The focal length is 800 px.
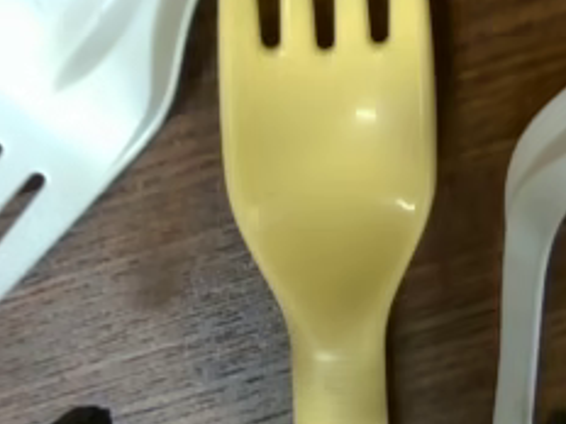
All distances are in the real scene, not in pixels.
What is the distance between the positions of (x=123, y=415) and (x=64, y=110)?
50 millimetres

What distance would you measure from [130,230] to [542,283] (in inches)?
2.28

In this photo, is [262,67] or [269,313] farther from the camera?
[269,313]

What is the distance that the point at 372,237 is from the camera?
0.101 meters

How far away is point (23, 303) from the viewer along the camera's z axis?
116mm

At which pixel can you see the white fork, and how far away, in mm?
(8,152), 104 mm

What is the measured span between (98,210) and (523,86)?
2.29 inches

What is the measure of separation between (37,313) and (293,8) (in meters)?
0.059

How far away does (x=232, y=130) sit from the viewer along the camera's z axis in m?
0.097

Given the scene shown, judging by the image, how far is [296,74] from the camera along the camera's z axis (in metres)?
0.093

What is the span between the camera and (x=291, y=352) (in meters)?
0.114

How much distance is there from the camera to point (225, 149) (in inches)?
3.88

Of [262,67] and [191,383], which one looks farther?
[191,383]

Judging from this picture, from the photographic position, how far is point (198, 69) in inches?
3.88

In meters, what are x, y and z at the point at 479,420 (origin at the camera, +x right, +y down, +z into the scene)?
(0.030, 0.032, 0.122)

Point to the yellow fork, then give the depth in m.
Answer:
[325, 188], 0.099 m

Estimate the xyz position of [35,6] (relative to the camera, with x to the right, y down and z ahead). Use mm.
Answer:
(-29, -25, 94)

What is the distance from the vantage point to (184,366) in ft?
0.395
